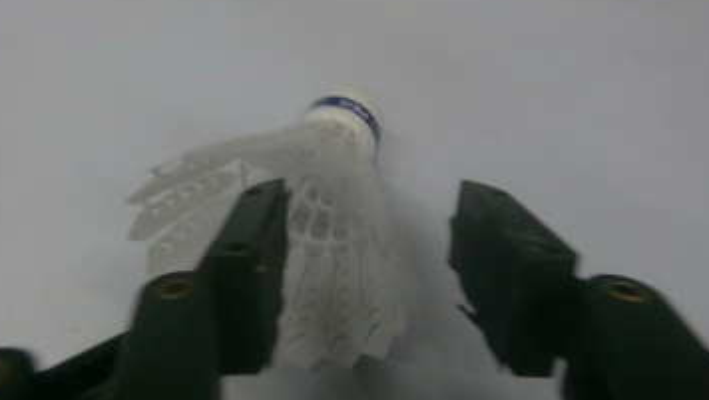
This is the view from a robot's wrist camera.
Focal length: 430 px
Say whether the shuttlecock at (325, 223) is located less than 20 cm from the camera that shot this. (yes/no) yes
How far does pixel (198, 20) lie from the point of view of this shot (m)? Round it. 0.17 m
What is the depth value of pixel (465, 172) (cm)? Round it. 15 cm
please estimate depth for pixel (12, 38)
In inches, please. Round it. 6 in
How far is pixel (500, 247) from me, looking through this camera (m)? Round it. 0.08 m
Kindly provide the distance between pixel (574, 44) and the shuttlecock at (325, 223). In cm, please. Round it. 17 cm
